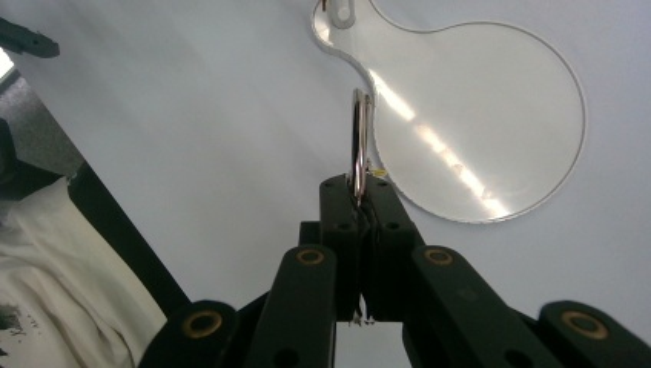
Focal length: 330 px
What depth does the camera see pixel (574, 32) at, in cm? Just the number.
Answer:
27.6
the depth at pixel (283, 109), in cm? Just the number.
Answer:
31.0
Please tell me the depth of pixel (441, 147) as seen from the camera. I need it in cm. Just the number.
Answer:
28.1
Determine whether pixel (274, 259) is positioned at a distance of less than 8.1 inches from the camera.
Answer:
No.
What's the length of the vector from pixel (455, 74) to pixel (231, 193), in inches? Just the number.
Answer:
9.0
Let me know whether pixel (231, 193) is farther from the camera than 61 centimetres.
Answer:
No.
